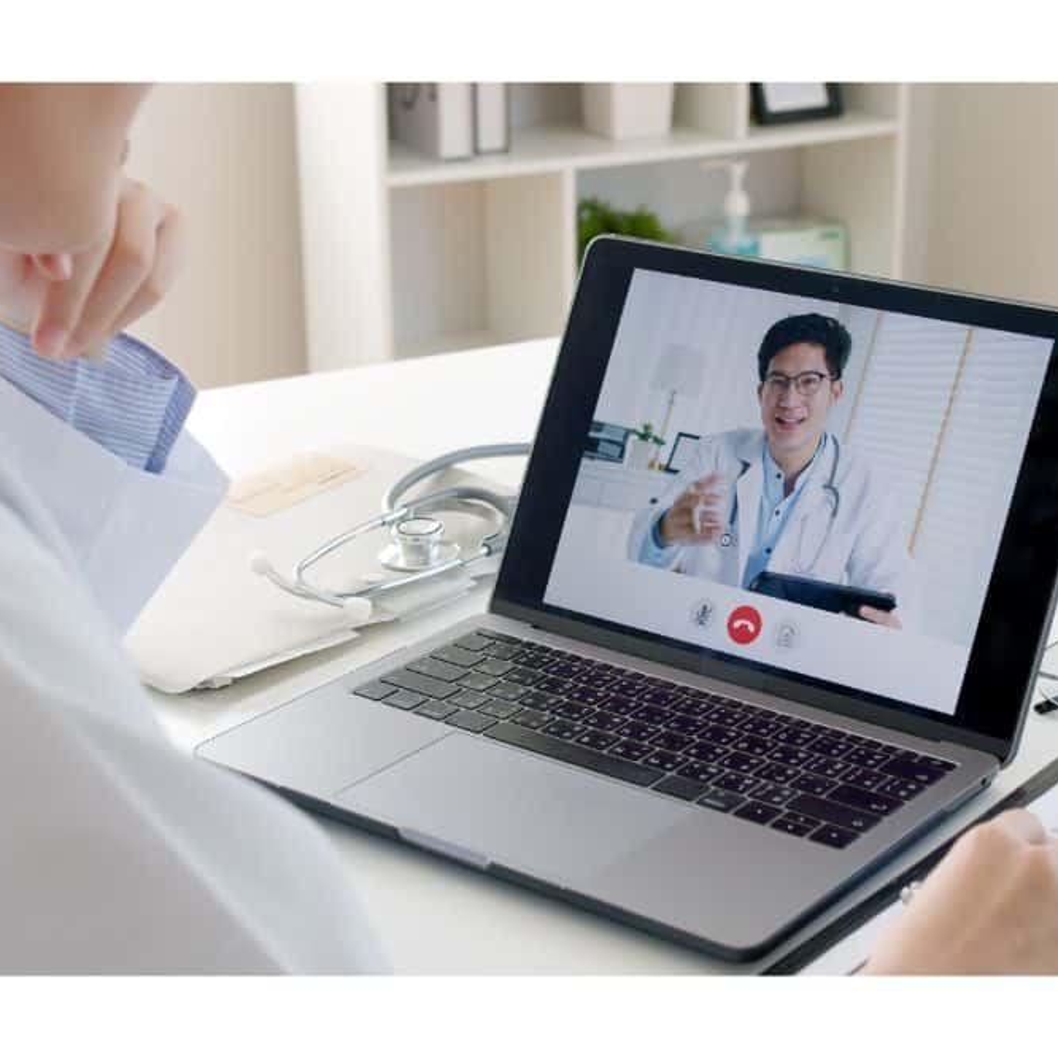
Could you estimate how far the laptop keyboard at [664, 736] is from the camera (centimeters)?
126.8 centimeters

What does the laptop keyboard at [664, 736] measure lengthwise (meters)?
0.254 meters

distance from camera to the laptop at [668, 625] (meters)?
1.340 meters

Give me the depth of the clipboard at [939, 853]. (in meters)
1.192 meters

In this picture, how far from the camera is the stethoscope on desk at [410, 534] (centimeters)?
148.2 centimeters

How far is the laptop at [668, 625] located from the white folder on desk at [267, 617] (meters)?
0.217 meters

